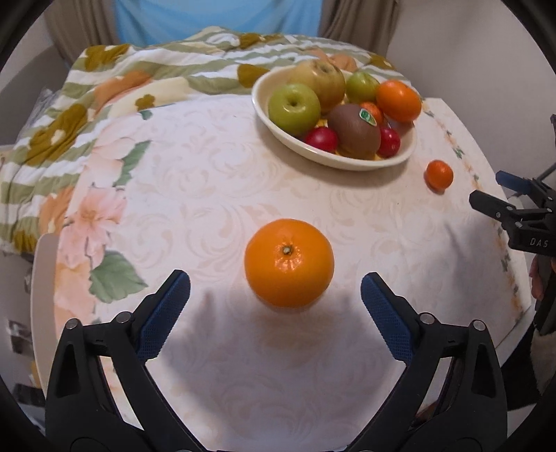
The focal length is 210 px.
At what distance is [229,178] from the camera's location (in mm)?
195

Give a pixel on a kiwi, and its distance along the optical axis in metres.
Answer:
(354, 131), 0.182 metres

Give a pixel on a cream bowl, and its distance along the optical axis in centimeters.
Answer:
(400,161), 17.6 centimeters

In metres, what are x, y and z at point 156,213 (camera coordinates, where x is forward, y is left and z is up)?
(0.173, 0.109, -0.001)

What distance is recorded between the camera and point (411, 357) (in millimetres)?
53

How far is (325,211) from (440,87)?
107.1 centimetres

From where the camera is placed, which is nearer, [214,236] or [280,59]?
[214,236]

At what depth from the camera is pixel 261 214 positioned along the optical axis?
0.18m

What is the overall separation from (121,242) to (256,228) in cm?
12.8

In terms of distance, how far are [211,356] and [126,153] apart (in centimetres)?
23.5

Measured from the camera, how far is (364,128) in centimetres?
18.0

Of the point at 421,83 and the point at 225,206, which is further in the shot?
the point at 421,83

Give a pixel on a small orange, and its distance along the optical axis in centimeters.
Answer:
(439, 175), 19.2 centimeters

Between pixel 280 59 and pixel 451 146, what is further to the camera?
pixel 280 59

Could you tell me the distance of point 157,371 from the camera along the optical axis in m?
0.11

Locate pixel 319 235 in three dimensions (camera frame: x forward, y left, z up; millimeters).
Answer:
(130, -27, -14)

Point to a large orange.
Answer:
(288,263)

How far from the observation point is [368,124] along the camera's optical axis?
0.589 ft

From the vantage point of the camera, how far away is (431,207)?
7.77 inches

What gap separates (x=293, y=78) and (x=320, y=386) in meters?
0.29

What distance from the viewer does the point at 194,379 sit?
0.11 metres
